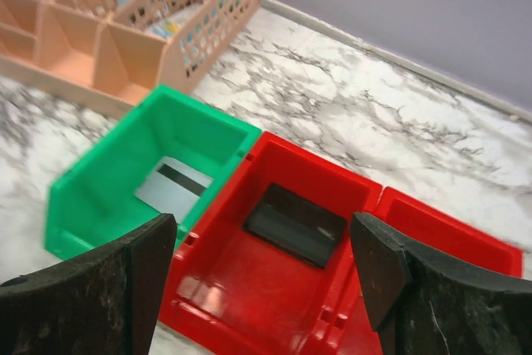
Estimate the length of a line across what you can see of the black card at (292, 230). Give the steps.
Physical size ≈ 5.9 cm
Opposite edges: (282, 250), (308, 200)
Size in pixels = √((308 - 282)² + (250 - 200)²) = 56 px
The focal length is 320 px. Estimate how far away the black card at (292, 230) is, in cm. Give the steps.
Depth = focal length × physical size / size in pixels = 320 × 5.9 / 56 = 33.7 cm
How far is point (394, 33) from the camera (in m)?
0.49
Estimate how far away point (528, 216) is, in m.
0.36
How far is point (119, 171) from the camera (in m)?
0.31
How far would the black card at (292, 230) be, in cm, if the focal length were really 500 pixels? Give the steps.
Depth = focal length × physical size / size in pixels = 500 × 5.9 / 56 = 52.7 cm
